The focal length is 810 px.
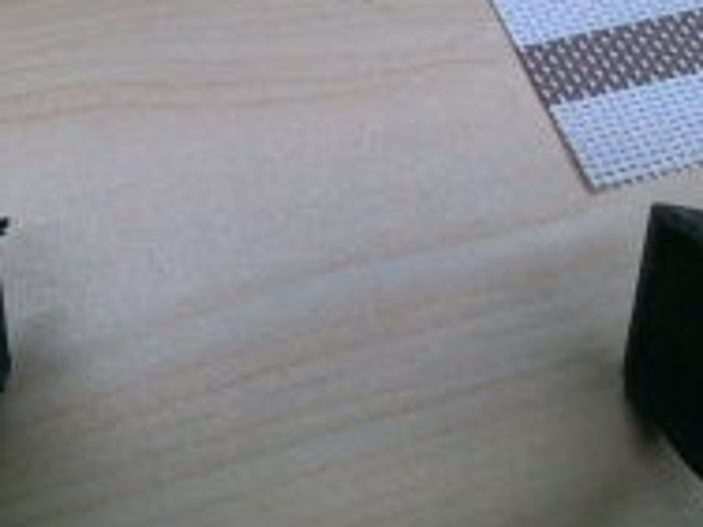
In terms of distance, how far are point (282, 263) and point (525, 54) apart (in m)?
0.052

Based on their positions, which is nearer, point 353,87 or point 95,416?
point 95,416

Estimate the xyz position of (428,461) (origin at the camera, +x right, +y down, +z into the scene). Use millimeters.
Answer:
(9, 23, 100)

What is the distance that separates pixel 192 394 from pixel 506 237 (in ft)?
0.155

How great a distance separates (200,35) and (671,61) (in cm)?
7.3

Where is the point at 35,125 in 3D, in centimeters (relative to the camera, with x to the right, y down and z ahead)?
(-4.6, -2.0, 11.4)

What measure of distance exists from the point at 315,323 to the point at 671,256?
0.140 feet

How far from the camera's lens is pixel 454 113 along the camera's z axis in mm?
122

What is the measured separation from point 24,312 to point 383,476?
5.0cm

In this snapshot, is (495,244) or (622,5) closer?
(495,244)

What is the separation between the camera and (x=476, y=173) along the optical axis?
11.8 centimetres

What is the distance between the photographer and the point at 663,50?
0.130m

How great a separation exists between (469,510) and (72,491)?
46 mm

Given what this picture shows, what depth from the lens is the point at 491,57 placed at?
0.127 metres

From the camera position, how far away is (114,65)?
119mm

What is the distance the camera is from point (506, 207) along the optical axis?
116mm

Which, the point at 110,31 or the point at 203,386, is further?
the point at 110,31

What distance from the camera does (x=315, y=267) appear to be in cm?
10.9

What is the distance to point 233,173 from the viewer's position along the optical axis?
114 millimetres

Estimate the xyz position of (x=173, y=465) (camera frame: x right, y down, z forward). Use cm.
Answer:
(-2.1, 2.4, 9.6)

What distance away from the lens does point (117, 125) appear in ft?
0.378
